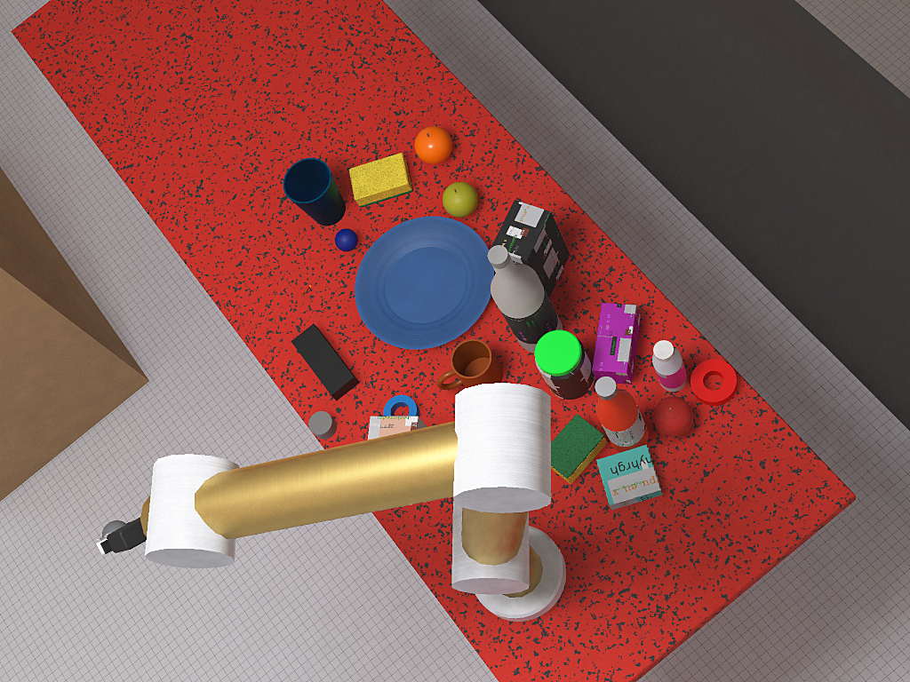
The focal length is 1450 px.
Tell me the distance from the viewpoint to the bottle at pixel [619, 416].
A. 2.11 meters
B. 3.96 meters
A

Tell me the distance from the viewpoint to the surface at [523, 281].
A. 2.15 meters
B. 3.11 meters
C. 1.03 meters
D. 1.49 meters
A

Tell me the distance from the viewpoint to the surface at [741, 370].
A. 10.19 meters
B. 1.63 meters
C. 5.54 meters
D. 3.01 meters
D

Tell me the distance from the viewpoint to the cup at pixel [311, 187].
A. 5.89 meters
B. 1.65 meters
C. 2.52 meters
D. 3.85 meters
C

